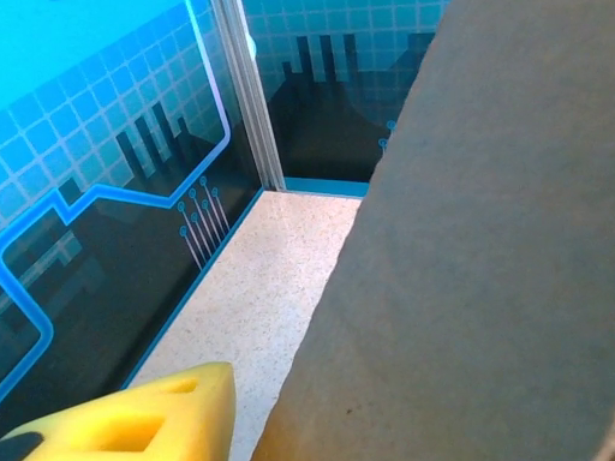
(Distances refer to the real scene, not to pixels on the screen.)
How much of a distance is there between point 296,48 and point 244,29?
9.8cm

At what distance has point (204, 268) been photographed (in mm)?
848

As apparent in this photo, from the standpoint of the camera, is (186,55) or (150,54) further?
(186,55)

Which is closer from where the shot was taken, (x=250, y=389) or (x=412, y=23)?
(x=250, y=389)

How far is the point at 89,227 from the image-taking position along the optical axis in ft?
2.00

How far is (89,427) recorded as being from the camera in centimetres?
6.6

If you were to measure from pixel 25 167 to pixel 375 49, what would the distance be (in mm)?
554

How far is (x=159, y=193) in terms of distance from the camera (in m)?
0.73

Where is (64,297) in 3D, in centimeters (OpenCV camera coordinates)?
(-30.7, 8.4, 58.5)

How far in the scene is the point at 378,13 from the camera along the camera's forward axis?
73.3 cm

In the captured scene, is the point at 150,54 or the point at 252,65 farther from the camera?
the point at 252,65

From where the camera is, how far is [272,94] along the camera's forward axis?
90.4cm

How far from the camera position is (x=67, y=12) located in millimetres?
541

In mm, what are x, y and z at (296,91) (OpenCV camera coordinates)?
(-22, -264, 881)

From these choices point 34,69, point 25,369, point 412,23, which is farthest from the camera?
point 412,23

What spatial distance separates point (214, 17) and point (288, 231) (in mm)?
402

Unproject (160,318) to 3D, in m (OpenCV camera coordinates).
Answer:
(-0.240, 0.144, 0.764)

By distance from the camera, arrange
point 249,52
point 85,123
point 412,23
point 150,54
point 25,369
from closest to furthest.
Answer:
point 25,369
point 85,123
point 150,54
point 412,23
point 249,52

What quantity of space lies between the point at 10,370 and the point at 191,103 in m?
0.47

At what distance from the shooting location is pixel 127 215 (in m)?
0.67

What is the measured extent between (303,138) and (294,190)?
0.11 m

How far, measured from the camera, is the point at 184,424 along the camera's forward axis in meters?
0.07

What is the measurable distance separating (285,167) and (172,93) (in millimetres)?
346
